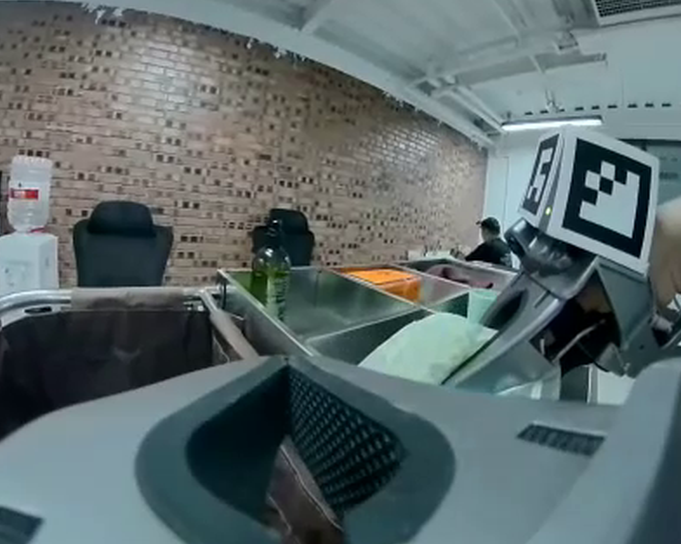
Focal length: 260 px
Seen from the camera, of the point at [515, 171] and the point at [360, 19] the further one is the point at [515, 171].
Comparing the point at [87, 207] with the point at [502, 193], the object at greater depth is the point at [502, 193].
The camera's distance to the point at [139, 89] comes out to 1.92 m.
